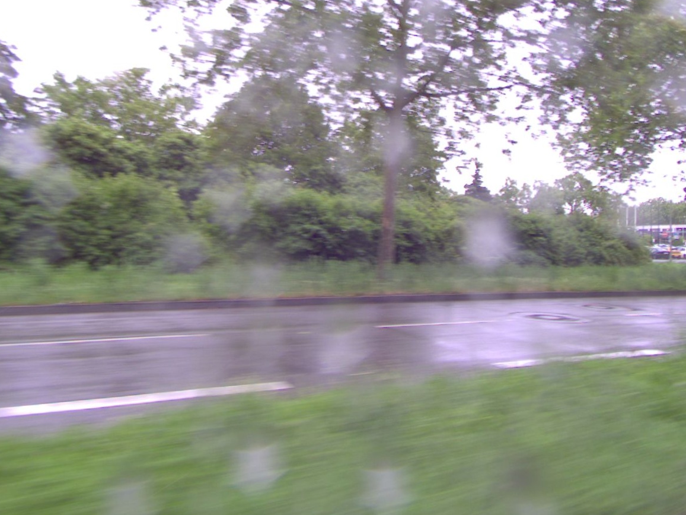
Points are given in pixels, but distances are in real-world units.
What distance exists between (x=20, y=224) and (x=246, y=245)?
8129mm

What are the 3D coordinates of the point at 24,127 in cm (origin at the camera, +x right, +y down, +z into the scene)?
(-1603, -629, 2850)

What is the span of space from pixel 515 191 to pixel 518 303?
2438 inches

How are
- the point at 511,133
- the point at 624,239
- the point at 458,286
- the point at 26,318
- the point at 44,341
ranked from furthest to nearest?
1. the point at 624,239
2. the point at 511,133
3. the point at 458,286
4. the point at 44,341
5. the point at 26,318

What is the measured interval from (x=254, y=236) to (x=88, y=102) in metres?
17.3

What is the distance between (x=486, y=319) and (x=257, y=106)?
7624 mm

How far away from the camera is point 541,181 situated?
7079cm

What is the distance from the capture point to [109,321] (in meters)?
11.2

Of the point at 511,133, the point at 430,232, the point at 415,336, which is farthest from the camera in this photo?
the point at 430,232

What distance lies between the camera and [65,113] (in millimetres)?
30325

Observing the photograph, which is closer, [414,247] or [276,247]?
[276,247]

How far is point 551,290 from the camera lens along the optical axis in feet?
52.9

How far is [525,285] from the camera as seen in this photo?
1606 centimetres

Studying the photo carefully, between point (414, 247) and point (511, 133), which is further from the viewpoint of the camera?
point (414, 247)

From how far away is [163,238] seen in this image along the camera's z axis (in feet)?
64.8

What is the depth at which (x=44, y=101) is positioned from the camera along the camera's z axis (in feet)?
99.1

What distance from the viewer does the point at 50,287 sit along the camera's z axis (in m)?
11.1

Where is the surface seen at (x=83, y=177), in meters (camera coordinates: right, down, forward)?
(-10.27, -3.02, 22.54)

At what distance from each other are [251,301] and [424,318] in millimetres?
3711

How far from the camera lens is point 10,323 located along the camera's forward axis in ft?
33.7

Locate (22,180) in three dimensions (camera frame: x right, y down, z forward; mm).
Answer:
(-10393, -2377, 18360)

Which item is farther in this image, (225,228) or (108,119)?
(108,119)

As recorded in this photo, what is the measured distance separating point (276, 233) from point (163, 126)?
40.4 ft
